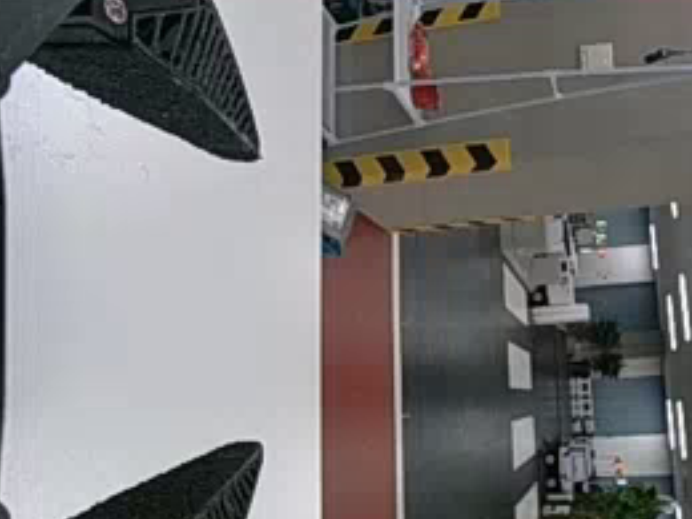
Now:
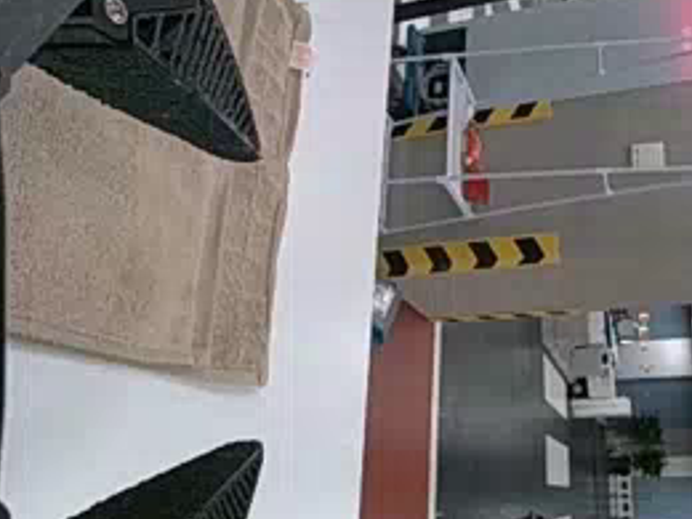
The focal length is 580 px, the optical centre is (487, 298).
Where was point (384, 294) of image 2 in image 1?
[339, 205]
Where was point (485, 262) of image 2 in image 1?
[438, 170]
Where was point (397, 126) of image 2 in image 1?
[341, 29]
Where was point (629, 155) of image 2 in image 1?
[578, 57]
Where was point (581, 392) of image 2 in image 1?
[541, 300]
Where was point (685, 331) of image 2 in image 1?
[642, 238]
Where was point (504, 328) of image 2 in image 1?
[463, 239]
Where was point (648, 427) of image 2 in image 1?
[606, 331]
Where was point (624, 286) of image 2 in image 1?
[577, 191]
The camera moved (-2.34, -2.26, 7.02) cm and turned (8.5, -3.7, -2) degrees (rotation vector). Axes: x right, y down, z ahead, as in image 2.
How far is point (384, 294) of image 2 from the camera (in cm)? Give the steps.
Same point in image 1: (339, 205)
Lens distortion: small
Corrected for the turn = (339, 205) rotated by (-8.5, 3.7, 2) degrees = (382, 288)
Disparity in y = 288 − 294 = -6 px, too small to triangulate
Depth ≈ 222.1 cm
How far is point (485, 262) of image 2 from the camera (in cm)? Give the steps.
Same point in image 1: (438, 170)
Lens distortion: small
Corrected for the turn = (438, 170) rotated by (-8.5, 3.7, 2) degrees = (479, 257)
Disparity in x = 479 − 485 = -6 px, too small to triangulate
Depth ≈ 231.1 cm
